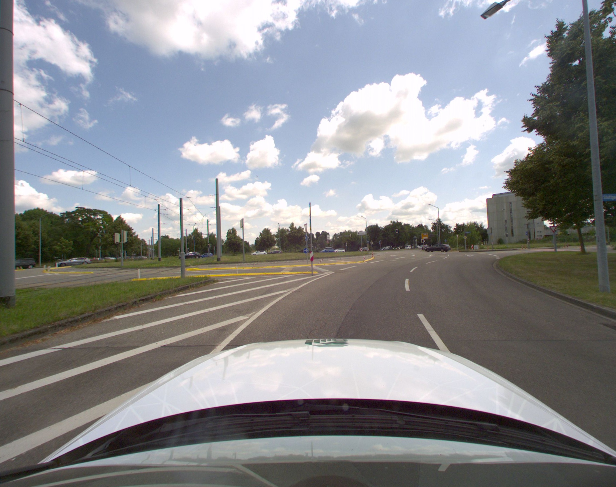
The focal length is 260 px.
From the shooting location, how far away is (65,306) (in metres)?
6.43

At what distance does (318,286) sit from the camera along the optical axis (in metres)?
9.80

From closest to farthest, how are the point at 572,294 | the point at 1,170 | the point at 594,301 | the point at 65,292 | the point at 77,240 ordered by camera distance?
the point at 594,301
the point at 572,294
the point at 1,170
the point at 65,292
the point at 77,240

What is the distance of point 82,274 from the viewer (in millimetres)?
19486

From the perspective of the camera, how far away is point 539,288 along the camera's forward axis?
807 centimetres

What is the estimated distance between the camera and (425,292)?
8266 millimetres

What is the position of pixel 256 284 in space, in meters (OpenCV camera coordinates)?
(-2.06, 1.62, 10.78)

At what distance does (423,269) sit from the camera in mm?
15066

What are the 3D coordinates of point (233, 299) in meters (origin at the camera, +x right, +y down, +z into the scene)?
(-2.13, 1.60, 7.72)

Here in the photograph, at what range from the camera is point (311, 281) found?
11184 mm

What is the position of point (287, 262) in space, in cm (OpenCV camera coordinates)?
(-176, 166, 2347)

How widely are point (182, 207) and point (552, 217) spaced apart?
22.0m

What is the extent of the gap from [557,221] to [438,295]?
1370 centimetres

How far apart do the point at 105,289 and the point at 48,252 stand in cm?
7376

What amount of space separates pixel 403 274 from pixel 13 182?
46.4ft

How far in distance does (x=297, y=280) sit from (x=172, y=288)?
4.97m

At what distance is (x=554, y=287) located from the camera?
7670 millimetres

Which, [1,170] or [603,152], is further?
[603,152]

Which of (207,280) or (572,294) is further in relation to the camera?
(207,280)

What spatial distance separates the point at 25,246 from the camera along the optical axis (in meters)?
50.7

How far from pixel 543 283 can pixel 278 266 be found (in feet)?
48.5

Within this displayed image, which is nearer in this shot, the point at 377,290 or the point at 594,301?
the point at 594,301

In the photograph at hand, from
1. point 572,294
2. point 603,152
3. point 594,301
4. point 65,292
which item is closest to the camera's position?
point 594,301
